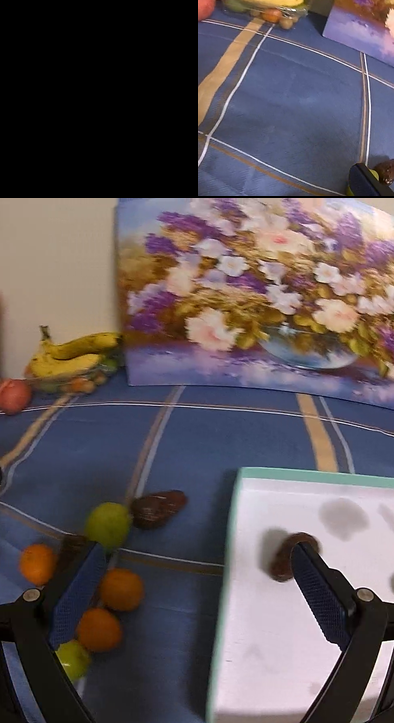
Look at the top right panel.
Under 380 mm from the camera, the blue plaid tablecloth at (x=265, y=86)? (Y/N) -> Y
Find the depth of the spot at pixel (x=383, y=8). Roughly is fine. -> 326 mm
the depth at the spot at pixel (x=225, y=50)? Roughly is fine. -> 291 mm
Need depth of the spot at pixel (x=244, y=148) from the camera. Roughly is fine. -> 208 mm
